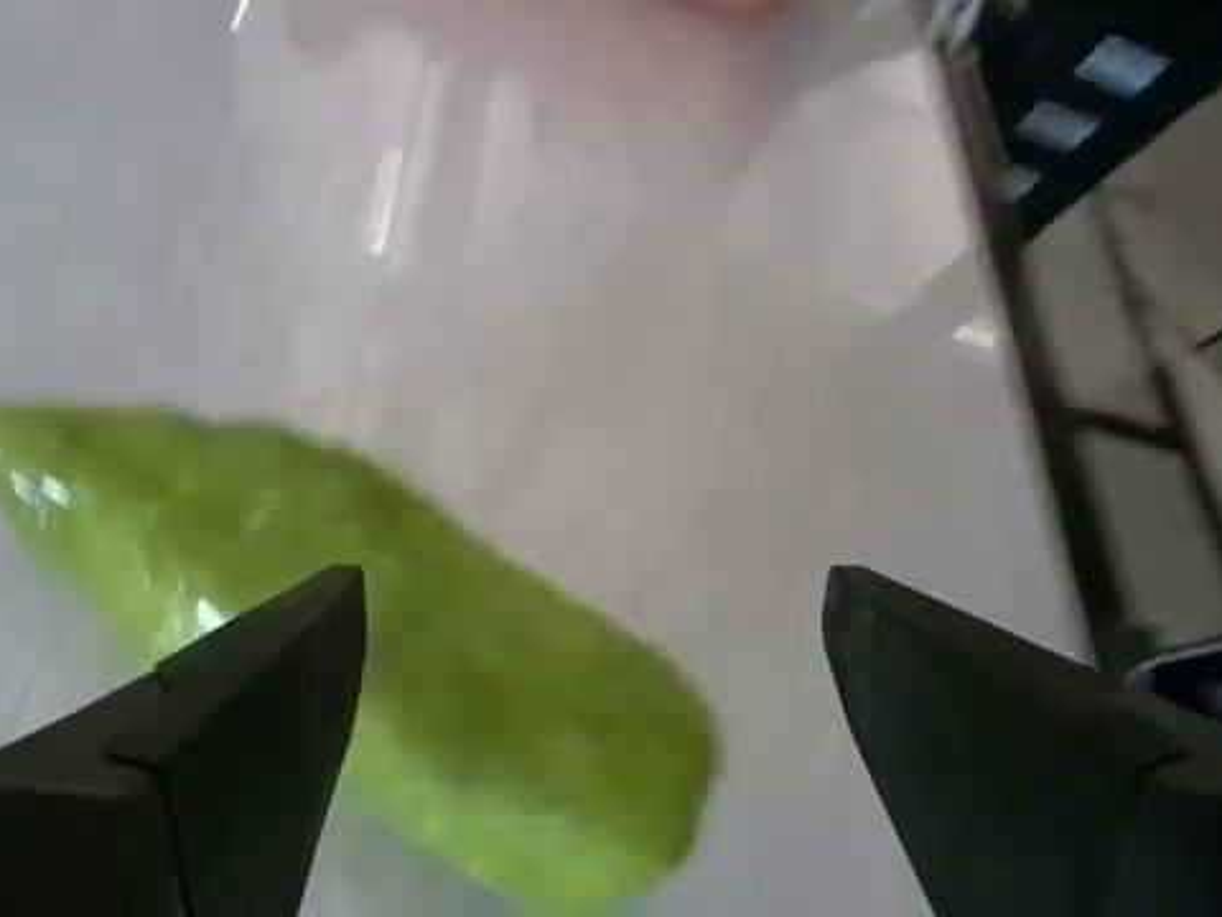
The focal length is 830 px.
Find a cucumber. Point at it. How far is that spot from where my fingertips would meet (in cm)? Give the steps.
Where the fingertips would meet: pixel (606, 609), depth: about 11.0 cm
Cucumber: pixel (533, 750), depth: about 11.3 cm
Ahead = object depth - fingertip depth = 11.3 - 11.0 = 0.3 cm
Right of the fingertips: about -1.0 cm
Down from the fingertips: about 2.0 cm
Straight-line distance = sqrt(ahead^2 + right^2 + down^2) = sqrt(0.3^2 + (-1.0)^2 + 2.0^2) = 2.3 cm
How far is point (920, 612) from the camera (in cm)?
8.9
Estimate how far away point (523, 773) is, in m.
0.111
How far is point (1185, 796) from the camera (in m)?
0.055
